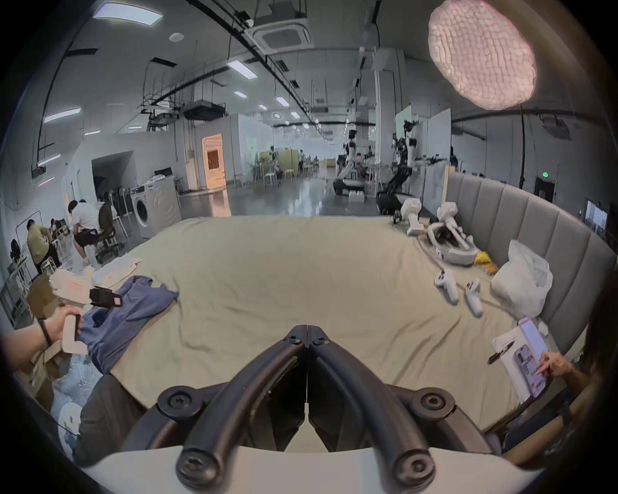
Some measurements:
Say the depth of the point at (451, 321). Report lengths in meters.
0.37
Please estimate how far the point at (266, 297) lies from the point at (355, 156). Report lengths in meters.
3.92
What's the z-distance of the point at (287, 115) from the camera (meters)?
6.21
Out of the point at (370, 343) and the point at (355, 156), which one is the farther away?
point at (355, 156)
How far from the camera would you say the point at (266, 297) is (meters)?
0.50
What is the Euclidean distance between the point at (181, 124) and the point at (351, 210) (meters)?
7.50
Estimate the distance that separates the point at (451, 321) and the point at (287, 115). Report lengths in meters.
8.18
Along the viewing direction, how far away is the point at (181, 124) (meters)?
5.01
